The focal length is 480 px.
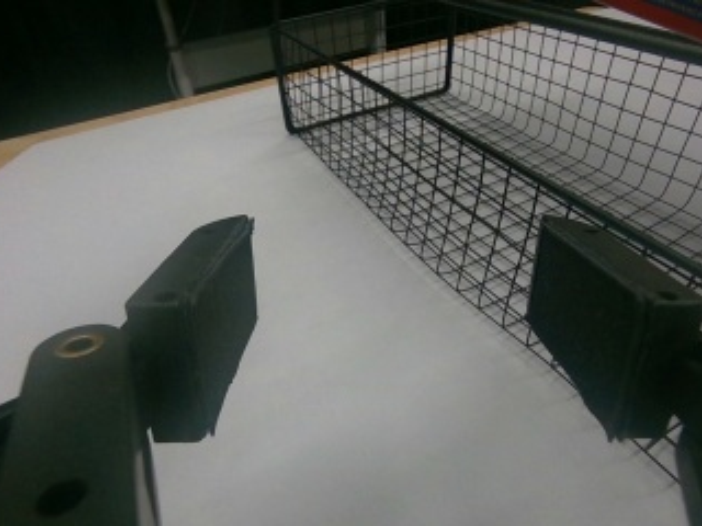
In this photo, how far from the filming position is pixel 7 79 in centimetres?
136.5

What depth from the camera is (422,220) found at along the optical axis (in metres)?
0.267

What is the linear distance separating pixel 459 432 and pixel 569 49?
45.5 cm

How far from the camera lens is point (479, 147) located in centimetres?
16.9

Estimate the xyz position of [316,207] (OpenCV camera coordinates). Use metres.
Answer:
(-0.020, -0.033, 0.282)

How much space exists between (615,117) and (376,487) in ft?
1.082

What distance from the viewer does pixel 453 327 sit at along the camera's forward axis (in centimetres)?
20.3

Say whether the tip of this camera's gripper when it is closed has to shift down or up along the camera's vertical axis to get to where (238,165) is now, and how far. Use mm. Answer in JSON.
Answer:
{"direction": "up", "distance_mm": 62}

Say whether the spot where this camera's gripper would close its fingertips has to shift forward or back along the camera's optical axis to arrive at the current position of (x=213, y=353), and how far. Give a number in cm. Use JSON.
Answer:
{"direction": "back", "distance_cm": 2.3}

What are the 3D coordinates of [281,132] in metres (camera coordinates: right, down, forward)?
(-0.053, -0.100, 0.367)

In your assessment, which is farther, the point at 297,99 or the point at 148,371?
the point at 297,99

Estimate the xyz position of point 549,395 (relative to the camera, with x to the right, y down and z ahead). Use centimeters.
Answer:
(7.4, 4.9, 17.4)

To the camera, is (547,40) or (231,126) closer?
(231,126)

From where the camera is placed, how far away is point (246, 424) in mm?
173

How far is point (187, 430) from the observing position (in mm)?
82

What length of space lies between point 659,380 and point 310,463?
0.118 metres

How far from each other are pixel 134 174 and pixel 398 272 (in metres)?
0.205

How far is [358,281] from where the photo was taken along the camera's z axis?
230mm

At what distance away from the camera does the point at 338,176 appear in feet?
1.008

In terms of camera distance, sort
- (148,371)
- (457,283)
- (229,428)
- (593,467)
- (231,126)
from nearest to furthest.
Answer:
(148,371)
(593,467)
(229,428)
(457,283)
(231,126)

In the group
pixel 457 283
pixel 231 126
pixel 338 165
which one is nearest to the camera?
pixel 457 283

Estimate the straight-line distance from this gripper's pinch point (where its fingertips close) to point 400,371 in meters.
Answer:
0.093

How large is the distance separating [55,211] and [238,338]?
0.257 meters

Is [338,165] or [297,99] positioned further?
[297,99]

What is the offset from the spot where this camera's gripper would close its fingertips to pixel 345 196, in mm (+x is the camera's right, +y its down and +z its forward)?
(-11, -36, 183)

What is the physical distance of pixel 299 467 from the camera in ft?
0.522
